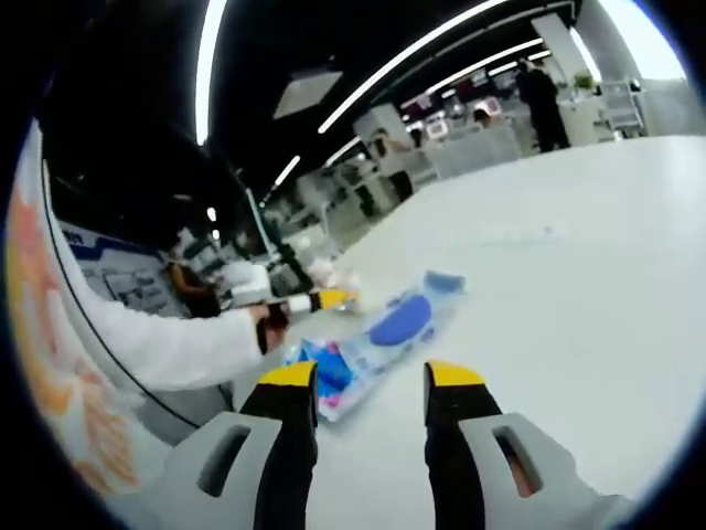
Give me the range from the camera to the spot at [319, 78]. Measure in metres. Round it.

2.48 metres

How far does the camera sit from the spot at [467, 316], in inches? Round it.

12 inches

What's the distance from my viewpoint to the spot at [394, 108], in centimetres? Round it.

363 centimetres

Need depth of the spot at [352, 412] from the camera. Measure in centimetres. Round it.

25 centimetres

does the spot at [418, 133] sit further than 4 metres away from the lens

no

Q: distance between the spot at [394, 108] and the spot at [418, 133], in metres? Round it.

1.29 metres

